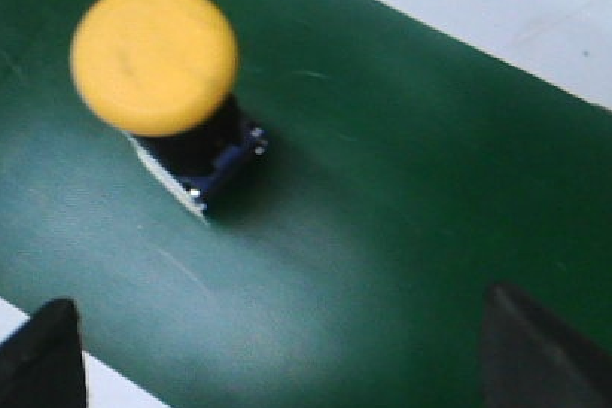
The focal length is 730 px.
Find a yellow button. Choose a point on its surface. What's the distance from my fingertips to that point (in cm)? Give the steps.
Where the fingertips would meet: pixel (294, 349), depth ≈ 11.7 cm
Yellow button: pixel (152, 46), depth ≈ 15.0 cm
Forward = object depth - fingertip depth = 15.0 - 11.7 = 3.3 cm
Right of the fingertips ≈ -2.8 cm
Down from the fingertips ≈ -5.3 cm
Total distance = √(forward² + right² + down²) = √(3.3² + (-2.8)² + (-5.3)²) = 6.8 cm
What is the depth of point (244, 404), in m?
0.21
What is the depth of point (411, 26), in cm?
24.8
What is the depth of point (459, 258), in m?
0.23
